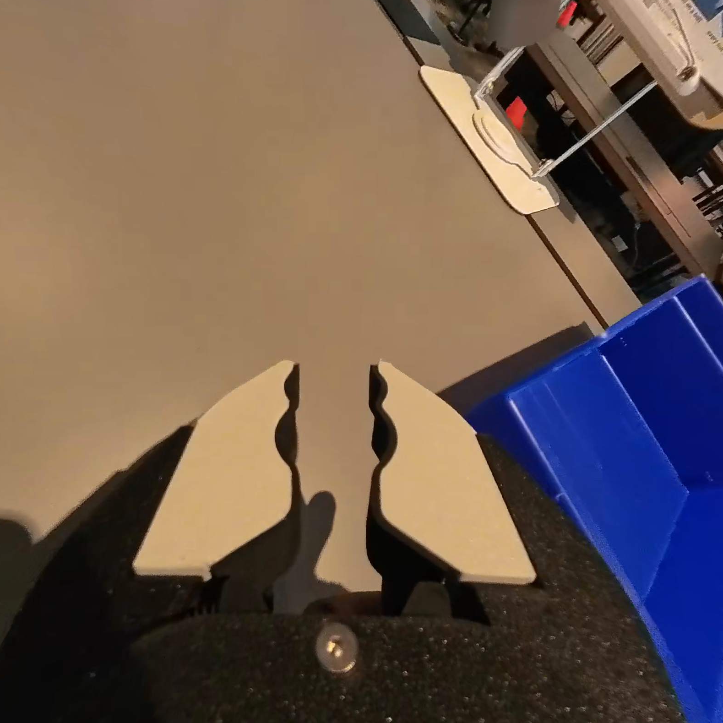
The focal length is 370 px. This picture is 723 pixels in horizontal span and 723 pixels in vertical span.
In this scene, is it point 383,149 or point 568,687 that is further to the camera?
point 383,149

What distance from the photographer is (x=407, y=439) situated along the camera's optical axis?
88mm

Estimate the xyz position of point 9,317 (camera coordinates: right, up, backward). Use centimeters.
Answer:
(-14.3, 1.7, -14.0)

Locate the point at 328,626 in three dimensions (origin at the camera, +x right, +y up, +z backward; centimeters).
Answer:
(-0.5, -3.7, -4.8)

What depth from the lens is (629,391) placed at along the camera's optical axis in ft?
1.382

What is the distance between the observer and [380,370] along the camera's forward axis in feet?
0.390

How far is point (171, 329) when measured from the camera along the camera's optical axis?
0.577 feet

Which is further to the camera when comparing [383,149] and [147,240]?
[383,149]

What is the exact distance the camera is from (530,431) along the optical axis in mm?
208

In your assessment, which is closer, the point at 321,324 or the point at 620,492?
the point at 321,324

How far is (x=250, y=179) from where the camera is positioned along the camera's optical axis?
0.251 meters

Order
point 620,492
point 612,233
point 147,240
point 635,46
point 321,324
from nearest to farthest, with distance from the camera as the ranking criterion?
point 147,240 → point 321,324 → point 620,492 → point 635,46 → point 612,233

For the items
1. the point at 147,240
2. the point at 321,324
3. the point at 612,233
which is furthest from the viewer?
the point at 612,233

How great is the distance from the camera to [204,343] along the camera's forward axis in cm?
18.2

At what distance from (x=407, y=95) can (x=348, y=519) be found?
46.2 centimetres

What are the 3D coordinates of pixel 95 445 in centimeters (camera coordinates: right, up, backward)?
(-10.7, -3.4, -13.7)

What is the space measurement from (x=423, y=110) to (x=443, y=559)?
19.96 inches

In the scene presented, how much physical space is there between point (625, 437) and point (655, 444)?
5.8 cm

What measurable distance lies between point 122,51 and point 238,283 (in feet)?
0.566

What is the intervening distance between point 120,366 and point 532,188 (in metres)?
0.546

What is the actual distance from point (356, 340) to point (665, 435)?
14.67 inches

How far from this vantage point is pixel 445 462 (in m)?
0.083

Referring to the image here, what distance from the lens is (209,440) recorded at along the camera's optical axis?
8.4 centimetres
